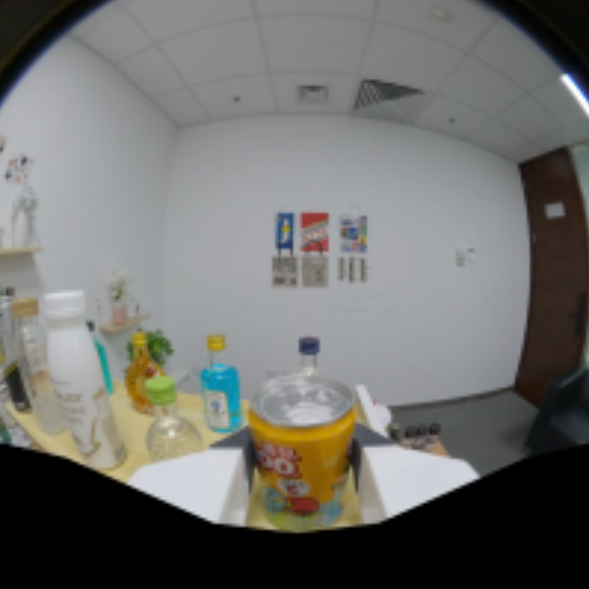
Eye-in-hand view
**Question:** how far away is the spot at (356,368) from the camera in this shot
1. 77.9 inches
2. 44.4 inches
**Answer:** 1

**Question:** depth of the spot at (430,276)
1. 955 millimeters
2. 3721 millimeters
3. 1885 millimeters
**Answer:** 3

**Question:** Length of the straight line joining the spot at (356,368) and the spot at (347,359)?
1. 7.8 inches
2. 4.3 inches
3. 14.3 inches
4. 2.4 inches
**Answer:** 2

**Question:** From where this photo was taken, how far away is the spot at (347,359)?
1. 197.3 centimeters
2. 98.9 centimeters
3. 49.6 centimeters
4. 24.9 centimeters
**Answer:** 1

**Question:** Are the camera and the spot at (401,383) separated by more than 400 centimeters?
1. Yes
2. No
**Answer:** 2

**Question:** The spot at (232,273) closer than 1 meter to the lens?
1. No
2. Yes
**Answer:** 1

